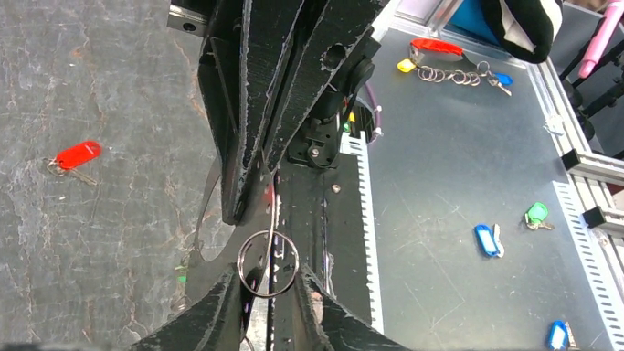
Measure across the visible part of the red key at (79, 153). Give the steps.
Physical span ~ 4.8 cm
Endpoints: (57, 165), (98, 144)
Span in the image = sqrt((98 - 57)**2 + (165 - 144)**2) = 46 px
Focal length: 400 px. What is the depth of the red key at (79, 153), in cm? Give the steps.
Depth = focal length * physical span / span in the image = 400 * 4.8 / 46 = 41.7 cm
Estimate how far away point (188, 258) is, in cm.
39.8
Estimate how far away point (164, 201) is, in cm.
43.4
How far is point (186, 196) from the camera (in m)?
0.444
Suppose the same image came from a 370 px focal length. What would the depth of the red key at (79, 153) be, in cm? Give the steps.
Depth = focal length * physical span / span in the image = 370 * 4.8 / 46 = 38.6 cm
